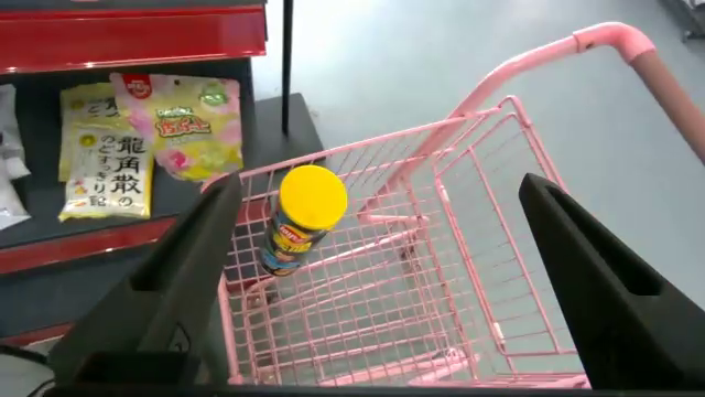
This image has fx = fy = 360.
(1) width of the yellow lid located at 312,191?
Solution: 6.5cm
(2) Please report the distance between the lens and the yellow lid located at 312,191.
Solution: 35.2cm
